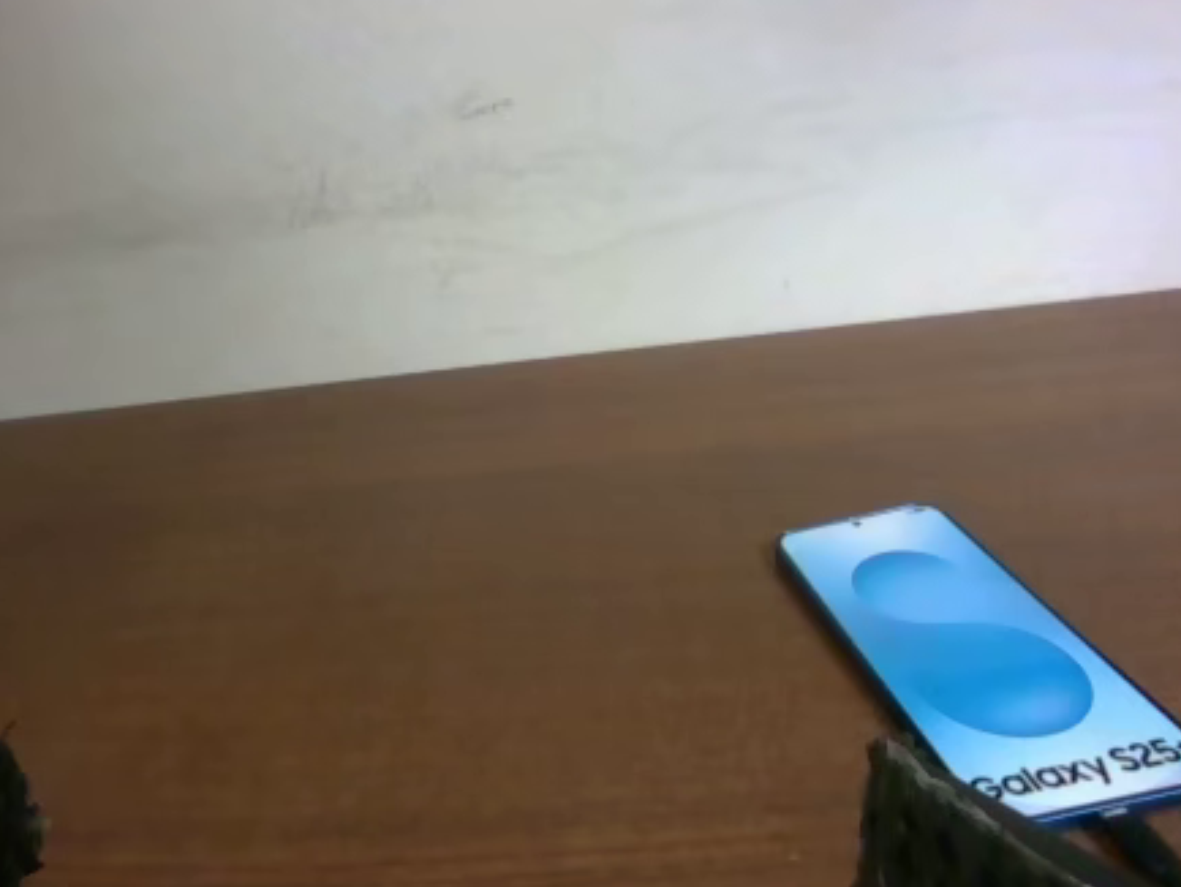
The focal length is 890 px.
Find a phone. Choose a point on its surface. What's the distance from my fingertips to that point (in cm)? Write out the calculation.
Where the fingertips would meet: pixel (452, 793), depth ~ 9.5 cm
Phone: pixel (1038, 722), depth ~ 28.4 cm
Forward = object depth - fingertip depth = 28.4 - 9.5 = 18.9 cm
Right of the fingertips ~ 18.8 cm
Down from the fingertips ~ 4.5 cm
Straight-line distance = sqrt(forward**2 + right**2 + down**2) = sqrt(18.9**2 + 18.8**2 + 4.5**2) = 27.0 cm
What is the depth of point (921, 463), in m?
0.438
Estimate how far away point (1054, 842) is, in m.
0.072
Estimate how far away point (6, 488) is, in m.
0.580
